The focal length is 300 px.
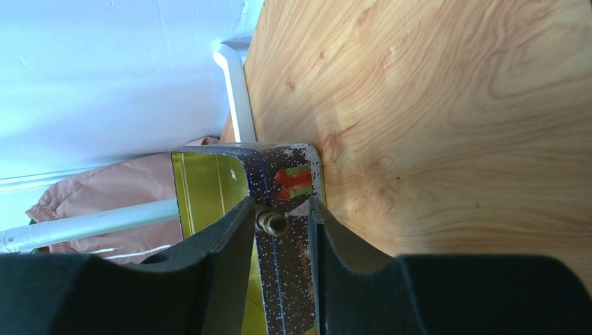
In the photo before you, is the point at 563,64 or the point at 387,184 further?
the point at 387,184

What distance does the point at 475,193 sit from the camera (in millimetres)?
95

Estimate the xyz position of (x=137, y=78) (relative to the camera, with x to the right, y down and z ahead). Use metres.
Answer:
(-0.211, -0.118, 0.403)

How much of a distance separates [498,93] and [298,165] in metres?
0.120

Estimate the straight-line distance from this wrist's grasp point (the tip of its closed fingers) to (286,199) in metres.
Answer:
0.033

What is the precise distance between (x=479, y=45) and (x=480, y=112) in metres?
0.019

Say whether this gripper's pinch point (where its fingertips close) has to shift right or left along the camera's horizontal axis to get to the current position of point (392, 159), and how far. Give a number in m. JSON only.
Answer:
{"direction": "right", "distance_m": 0.049}

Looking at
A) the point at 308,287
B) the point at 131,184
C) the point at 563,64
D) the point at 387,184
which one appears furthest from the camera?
the point at 131,184

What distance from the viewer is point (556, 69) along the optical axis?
0.229 feet

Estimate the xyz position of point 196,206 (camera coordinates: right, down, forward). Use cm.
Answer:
(-10.6, 4.5, 32.7)

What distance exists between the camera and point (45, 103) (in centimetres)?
41.7

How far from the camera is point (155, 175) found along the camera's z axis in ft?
2.450

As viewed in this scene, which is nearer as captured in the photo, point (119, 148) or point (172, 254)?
point (172, 254)

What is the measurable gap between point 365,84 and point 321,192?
82mm

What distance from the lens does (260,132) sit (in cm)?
33.7

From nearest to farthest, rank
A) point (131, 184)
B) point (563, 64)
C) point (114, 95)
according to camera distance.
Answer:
point (563, 64), point (114, 95), point (131, 184)

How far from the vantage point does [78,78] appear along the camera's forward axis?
374mm

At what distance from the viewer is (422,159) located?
11.5cm

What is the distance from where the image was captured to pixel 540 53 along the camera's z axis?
0.072m

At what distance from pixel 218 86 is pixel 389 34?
0.398 m

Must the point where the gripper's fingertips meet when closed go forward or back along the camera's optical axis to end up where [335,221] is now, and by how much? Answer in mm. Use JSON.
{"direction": "back", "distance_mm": 42}

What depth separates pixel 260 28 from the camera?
0.917 ft

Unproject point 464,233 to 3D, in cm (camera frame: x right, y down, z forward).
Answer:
(5.8, 2.3, 10.1)

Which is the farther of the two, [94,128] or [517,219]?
[94,128]

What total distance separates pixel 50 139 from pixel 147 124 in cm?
16.8

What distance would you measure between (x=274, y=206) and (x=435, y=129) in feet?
0.331

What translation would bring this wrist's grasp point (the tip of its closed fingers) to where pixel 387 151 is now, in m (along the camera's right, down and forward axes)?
(0.048, -0.026, -0.015)
